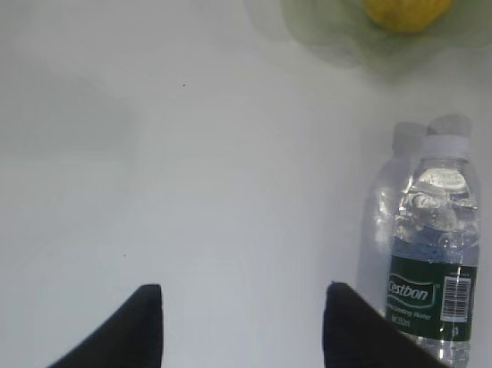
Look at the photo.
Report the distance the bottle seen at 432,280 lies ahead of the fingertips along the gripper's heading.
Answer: Approximately 171 mm.
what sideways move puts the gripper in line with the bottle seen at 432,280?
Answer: It comes to 136 mm to the right.
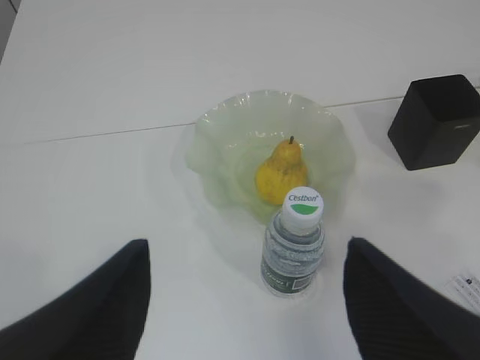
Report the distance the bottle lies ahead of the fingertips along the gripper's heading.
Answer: Approximately 177 mm.
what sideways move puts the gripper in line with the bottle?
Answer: It comes to 43 mm to the right.
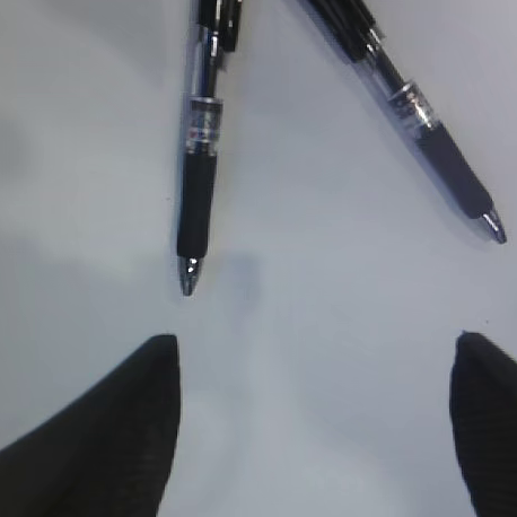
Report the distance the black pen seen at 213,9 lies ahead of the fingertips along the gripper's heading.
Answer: Approximately 97 mm.
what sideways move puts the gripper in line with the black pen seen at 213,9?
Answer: It comes to 33 mm to the left.
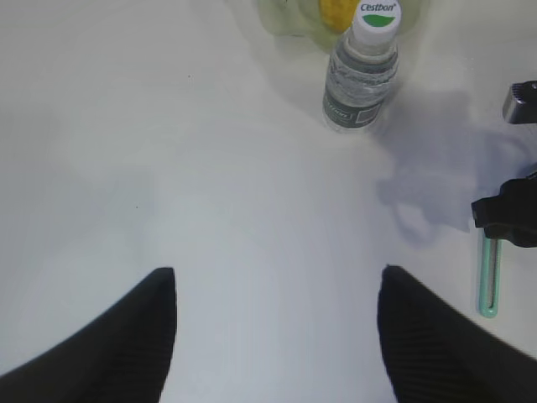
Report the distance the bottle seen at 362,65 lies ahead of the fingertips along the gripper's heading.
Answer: Approximately 238 mm.
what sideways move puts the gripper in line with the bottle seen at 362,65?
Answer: It comes to 70 mm to the right.
